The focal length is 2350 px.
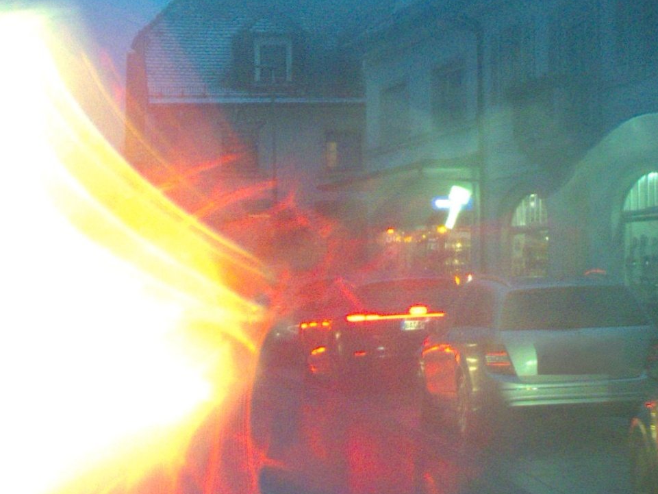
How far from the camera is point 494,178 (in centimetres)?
4986

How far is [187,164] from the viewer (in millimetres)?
69640

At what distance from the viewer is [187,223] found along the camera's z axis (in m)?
69.7

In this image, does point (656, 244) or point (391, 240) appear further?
point (391, 240)

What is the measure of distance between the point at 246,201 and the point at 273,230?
37.0ft

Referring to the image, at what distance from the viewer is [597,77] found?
4173cm

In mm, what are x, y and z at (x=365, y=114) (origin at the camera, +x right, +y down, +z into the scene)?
(1087, -3925, 70118)

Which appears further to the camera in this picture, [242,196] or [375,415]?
[242,196]

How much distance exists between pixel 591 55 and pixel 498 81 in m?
5.61

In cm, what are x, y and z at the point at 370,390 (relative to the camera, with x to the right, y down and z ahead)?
(51, 175, 2891)

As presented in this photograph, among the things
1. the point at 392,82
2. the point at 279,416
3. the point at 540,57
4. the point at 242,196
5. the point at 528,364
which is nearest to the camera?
the point at 528,364

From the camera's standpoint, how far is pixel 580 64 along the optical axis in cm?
4442

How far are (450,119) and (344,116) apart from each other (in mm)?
17063

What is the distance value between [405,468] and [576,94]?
17037mm

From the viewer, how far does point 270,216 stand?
5844 cm

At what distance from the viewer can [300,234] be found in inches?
2669

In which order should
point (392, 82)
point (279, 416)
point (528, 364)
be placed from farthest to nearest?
point (392, 82) > point (279, 416) > point (528, 364)

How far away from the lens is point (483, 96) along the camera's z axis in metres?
50.2

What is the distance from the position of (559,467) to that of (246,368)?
20.2 meters

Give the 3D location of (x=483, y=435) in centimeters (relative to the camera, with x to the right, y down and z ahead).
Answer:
(134, 163, 2045)

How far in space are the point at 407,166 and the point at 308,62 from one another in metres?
14.3

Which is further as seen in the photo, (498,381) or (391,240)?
(391,240)

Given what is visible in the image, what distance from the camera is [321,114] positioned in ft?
230
